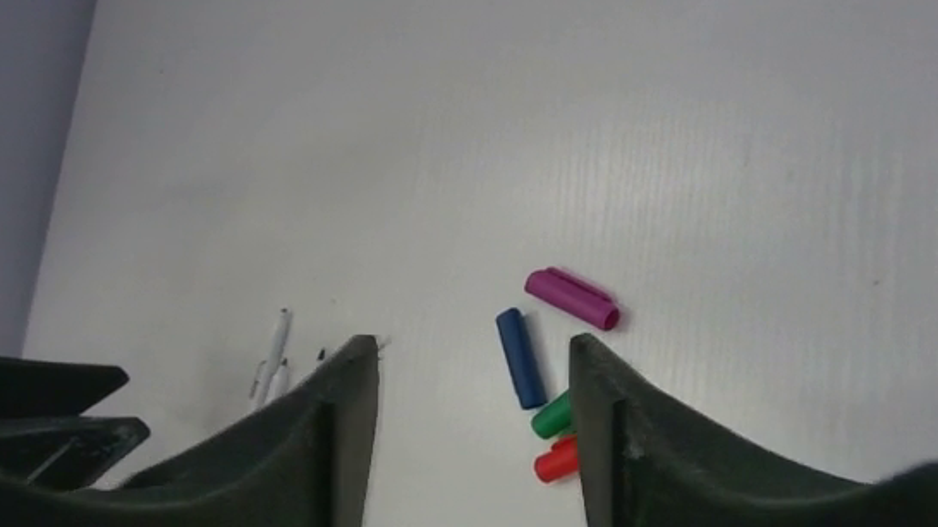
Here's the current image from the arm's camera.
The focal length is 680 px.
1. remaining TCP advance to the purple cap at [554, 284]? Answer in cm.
Roughly 8.8 centimetres ahead of the tips.
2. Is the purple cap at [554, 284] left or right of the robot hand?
Looks like right.
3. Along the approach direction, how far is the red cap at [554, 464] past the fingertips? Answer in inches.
That'd be 1.0 inches.
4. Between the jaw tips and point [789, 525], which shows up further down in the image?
Point [789, 525] is further down in the image.
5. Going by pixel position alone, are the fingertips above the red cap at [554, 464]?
Yes.
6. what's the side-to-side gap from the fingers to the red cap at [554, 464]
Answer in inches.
That's 1.2 inches to the right.
